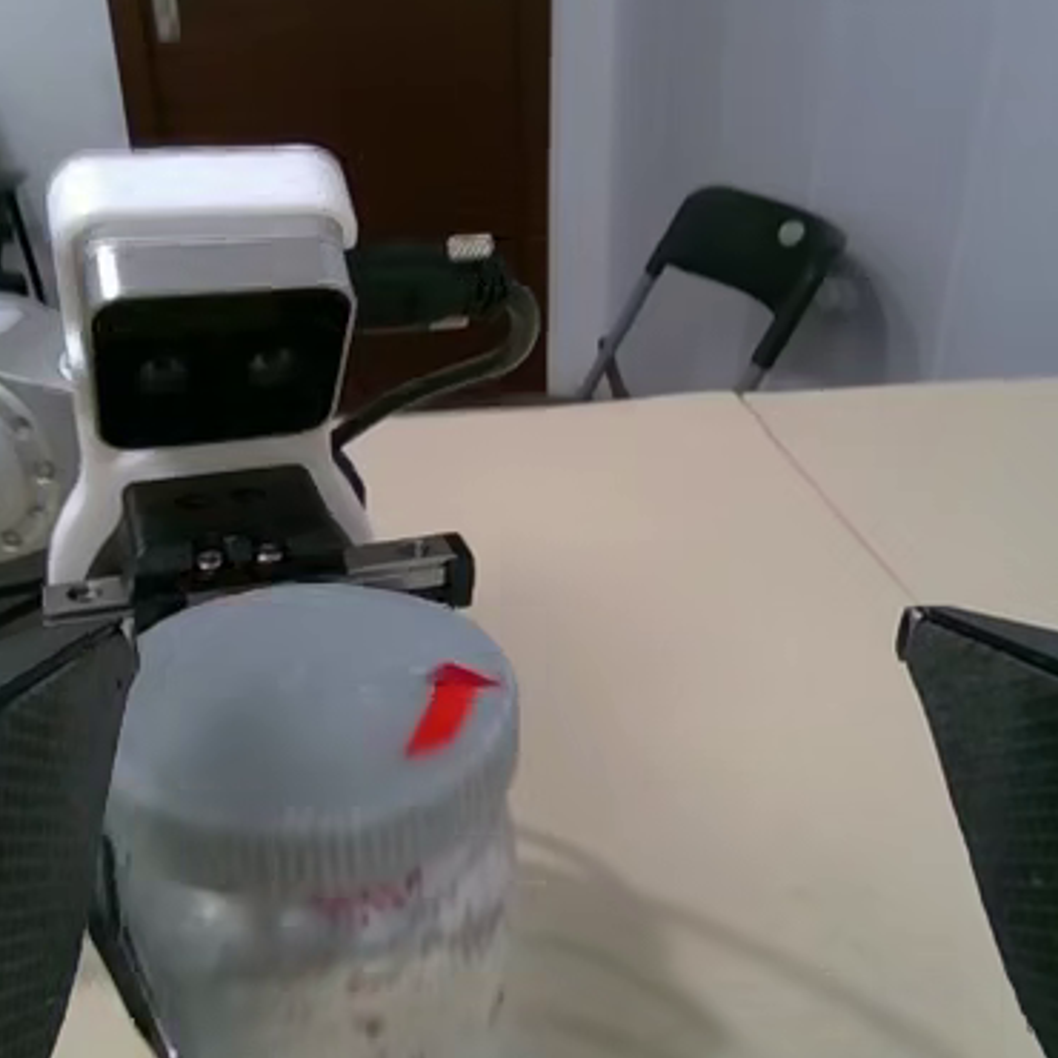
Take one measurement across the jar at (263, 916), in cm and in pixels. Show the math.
Physical span ≈ 4.2 cm
Opposite edges: (124, 916), (504, 916)
Span in pixels = 504 − 124 = 380 px
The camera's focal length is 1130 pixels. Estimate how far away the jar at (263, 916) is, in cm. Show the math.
Depth = focal length × physical span / span in pixels = 1130 × 4.2 / 380 = 12.5 cm
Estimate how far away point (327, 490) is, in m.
0.217
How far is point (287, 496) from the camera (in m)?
0.205
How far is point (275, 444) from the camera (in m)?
0.207
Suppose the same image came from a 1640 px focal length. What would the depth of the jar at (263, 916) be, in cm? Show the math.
Depth = focal length × physical span / span in pixels = 1640 × 4.2 / 380 = 18.1 cm
